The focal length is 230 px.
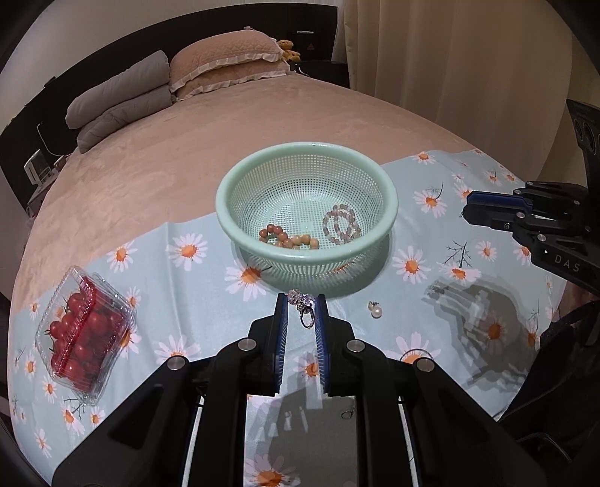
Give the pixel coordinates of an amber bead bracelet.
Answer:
(289, 239)

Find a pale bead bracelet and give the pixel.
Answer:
(340, 225)

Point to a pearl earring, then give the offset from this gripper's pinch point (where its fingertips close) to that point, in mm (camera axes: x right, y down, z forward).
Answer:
(376,310), offset (84, 38, 107)

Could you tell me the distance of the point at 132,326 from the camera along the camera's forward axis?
0.723ft

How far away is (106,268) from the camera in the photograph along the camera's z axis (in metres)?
0.267

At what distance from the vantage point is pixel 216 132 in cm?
54.2

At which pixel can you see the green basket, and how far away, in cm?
(308, 159), 32.9 cm

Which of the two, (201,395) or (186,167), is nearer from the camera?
(201,395)

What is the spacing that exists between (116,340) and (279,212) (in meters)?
0.290

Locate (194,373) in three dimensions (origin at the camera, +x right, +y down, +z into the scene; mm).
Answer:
(-37, 45, 66)

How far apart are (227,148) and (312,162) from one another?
242mm

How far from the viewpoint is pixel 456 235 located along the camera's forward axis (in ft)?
0.970

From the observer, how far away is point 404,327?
22.1 cm

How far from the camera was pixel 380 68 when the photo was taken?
1.095 meters

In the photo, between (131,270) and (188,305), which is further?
(131,270)

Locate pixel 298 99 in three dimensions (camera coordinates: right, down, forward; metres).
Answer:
(-0.005, -0.508, 0.697)

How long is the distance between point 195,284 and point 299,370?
155mm

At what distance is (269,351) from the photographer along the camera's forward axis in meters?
0.078

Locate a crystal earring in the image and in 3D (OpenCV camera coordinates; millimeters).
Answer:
(303, 304), at (2, 34, 128)

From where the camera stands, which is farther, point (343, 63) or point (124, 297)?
point (343, 63)

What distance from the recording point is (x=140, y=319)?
225mm

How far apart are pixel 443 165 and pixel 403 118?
326 mm
